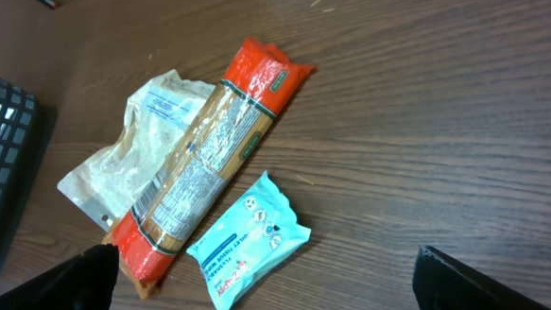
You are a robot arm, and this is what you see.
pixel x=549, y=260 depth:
20.1cm
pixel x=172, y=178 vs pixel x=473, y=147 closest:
pixel x=473, y=147
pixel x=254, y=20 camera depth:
39.6cm
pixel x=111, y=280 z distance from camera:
9.2cm
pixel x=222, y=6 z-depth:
43.7cm
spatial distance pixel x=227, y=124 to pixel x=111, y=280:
23.9cm
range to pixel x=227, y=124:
32.0cm
